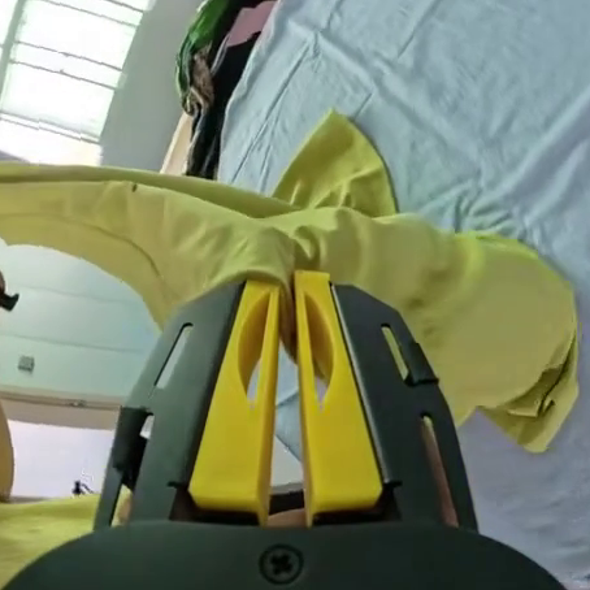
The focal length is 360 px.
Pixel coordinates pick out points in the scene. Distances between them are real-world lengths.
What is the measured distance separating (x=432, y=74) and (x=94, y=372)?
291.8 centimetres

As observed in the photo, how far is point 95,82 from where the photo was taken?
3.01m

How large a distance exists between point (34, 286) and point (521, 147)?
3.38 m

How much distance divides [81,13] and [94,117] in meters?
1.11

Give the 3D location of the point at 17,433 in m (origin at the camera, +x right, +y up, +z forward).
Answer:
(-1.997, -1.002, 2.056)

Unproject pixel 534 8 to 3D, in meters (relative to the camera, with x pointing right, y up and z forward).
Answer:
(0.262, 0.309, 0.267)

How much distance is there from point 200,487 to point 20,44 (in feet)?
14.38

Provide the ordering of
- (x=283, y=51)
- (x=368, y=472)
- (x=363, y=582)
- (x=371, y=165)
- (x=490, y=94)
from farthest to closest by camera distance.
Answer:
(x=283, y=51), (x=371, y=165), (x=490, y=94), (x=368, y=472), (x=363, y=582)

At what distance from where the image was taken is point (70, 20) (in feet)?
8.25

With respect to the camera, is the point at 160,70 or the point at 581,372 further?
the point at 160,70

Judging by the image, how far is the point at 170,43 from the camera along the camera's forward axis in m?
2.93

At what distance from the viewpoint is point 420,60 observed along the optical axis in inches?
15.93

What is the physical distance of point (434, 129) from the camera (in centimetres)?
37.8

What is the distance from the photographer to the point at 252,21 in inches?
57.78

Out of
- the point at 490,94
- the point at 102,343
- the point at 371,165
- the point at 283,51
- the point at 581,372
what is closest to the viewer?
the point at 581,372

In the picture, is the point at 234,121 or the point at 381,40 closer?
the point at 381,40

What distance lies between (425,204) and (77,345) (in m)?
2.95

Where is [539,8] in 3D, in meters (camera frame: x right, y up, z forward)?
(0.265, 0.306, 0.263)

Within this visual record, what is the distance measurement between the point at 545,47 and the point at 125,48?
397.0 centimetres

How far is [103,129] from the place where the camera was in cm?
327.7

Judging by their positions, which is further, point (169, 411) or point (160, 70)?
point (160, 70)

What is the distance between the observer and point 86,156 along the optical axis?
3.41 m

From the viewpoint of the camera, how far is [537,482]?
239mm
